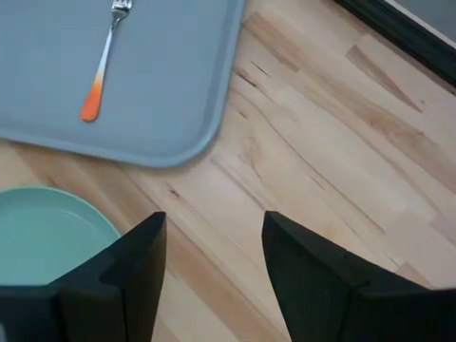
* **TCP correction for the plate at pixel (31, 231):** Left: 184 mm and down: 127 mm.
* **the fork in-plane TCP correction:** Left: 97 mm and up: 107 mm.
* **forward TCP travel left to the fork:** 349 mm.
